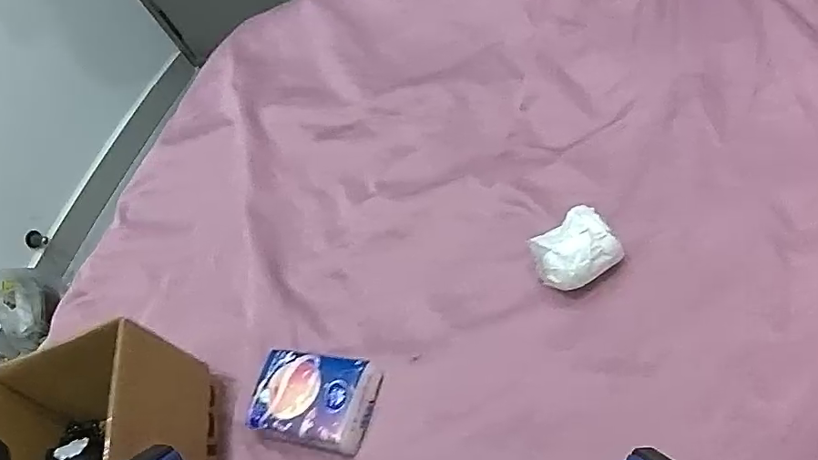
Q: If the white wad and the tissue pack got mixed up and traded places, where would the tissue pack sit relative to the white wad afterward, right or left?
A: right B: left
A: A
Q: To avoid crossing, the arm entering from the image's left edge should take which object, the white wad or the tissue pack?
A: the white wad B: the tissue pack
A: B
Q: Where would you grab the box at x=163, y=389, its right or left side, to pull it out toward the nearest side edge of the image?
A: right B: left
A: B
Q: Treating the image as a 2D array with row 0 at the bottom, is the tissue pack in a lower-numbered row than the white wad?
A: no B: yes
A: B
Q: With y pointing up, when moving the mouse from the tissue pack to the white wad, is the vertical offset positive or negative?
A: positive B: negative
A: A
